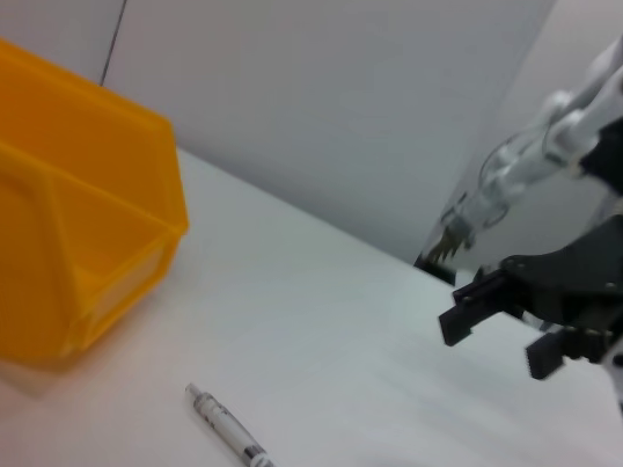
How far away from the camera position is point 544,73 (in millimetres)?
2286

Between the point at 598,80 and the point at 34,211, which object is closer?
the point at 34,211

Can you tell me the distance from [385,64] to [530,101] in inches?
67.85

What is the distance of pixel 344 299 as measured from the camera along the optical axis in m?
0.60

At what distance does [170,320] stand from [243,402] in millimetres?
82

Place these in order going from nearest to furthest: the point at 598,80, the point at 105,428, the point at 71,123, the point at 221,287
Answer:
1. the point at 105,428
2. the point at 71,123
3. the point at 221,287
4. the point at 598,80

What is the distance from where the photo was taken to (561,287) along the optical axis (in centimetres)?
39.0

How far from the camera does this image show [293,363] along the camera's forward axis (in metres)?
0.48

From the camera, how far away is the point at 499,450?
0.49 meters

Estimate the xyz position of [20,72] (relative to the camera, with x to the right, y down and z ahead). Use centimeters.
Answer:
(-18.2, -10.1, 43.9)

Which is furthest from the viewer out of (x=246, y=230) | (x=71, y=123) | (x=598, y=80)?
(x=598, y=80)

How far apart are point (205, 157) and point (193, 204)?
0.16 m

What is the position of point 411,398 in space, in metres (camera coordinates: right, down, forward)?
(0.071, 0.117, 0.505)

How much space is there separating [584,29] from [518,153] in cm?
58.4

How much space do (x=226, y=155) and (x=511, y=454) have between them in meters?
0.45

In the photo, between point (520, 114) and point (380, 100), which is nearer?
point (380, 100)

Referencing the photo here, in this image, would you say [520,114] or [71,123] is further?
[520,114]

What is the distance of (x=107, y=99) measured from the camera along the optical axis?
0.43m

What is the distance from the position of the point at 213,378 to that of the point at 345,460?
0.09 m

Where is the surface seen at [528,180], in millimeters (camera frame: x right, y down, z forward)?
(572, -141, 1899)

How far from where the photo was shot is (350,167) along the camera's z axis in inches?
30.46

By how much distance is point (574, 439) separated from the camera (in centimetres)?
55.1

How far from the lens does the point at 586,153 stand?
1806mm
